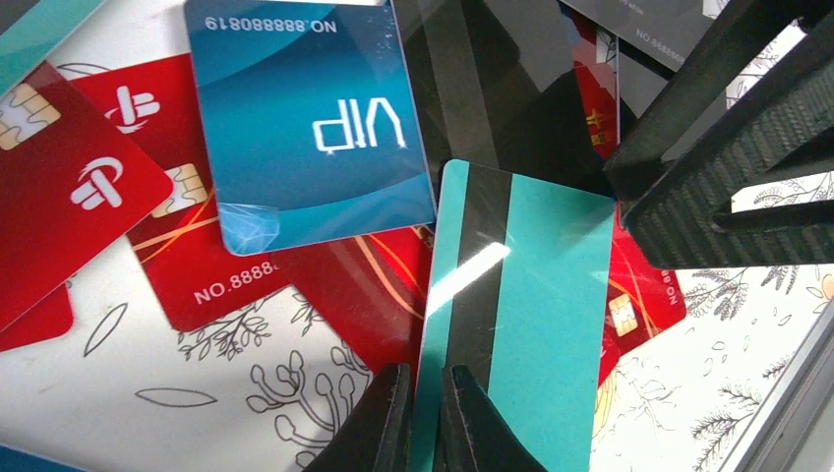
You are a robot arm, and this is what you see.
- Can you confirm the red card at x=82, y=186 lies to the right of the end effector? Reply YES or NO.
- NO
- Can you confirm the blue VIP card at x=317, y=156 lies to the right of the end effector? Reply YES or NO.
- NO
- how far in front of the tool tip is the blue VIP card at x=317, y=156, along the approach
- 2 centimeters
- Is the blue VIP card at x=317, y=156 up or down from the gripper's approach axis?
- up
